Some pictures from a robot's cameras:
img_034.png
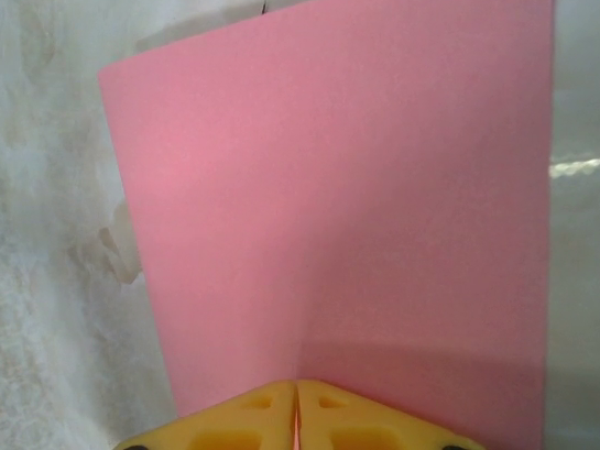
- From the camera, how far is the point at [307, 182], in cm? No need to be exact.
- 8 centimetres
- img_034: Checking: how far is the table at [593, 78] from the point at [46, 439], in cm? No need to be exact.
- 32 centimetres
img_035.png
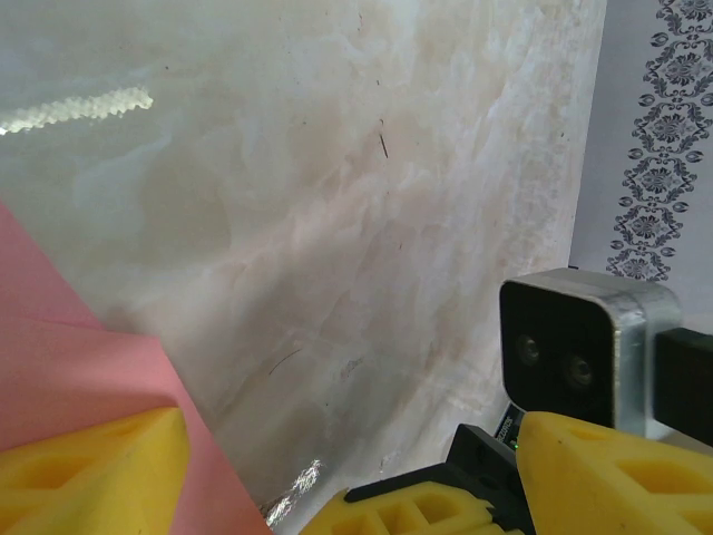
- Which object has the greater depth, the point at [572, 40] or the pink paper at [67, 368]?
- The point at [572, 40]
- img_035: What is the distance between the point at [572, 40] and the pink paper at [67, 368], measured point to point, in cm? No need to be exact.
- 38 centimetres
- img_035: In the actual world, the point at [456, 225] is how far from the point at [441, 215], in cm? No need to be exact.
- 2 centimetres
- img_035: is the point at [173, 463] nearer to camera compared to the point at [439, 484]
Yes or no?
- Yes
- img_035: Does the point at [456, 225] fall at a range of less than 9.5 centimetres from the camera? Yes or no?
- No
